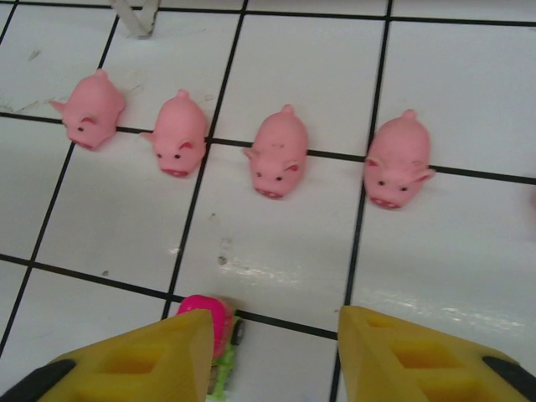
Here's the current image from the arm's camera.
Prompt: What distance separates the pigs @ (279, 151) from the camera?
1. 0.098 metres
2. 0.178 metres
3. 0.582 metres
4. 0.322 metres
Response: 2

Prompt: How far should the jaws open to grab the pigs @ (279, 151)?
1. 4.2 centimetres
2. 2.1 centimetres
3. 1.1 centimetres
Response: 1

